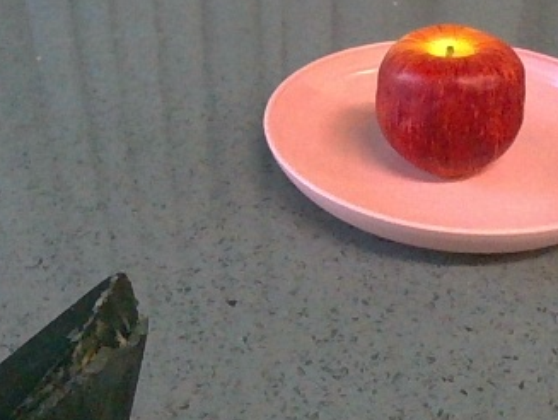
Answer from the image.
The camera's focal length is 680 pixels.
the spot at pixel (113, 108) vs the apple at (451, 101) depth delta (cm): 13.1
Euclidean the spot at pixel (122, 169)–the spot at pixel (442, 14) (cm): 31.2
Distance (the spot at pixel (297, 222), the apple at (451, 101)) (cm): 8.8
